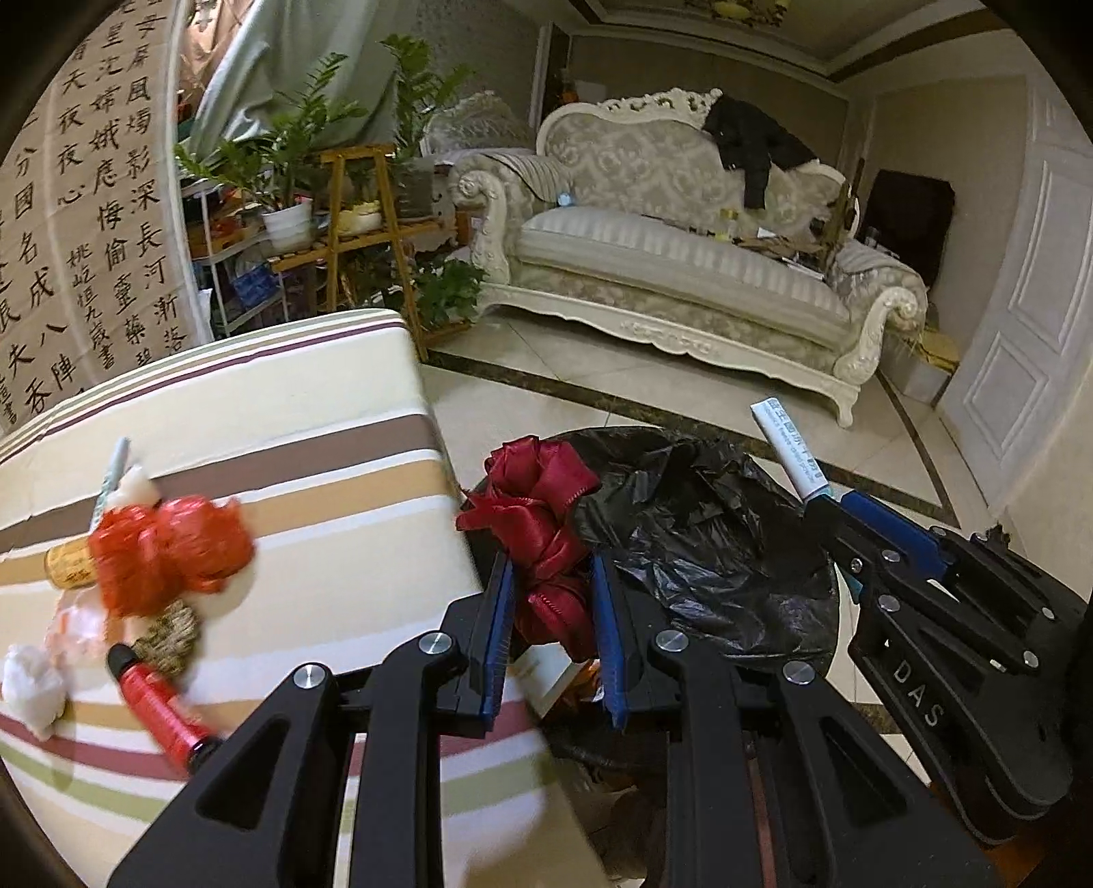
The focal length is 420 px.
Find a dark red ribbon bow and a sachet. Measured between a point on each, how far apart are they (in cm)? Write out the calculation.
Dark red ribbon bow: at (540, 512), depth ~ 11.6 cm
Sachet: at (790, 447), depth ~ 15.6 cm
Offset across the image ~ 10.5 cm
Depth offset = 15.6 - 11.6 = 4.0 cm
Straight-line distance = sqrt(offset across the image**2 + depth offset**2) = sqrt(10.5**2 + 4.0**2) = 11.2 cm
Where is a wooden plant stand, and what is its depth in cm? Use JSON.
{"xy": [369, 232], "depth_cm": 101.7}
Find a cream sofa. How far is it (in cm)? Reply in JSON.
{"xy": [684, 266], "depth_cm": 126.5}
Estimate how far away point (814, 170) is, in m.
1.37
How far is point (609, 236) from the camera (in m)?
1.31
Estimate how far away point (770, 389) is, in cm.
153.8
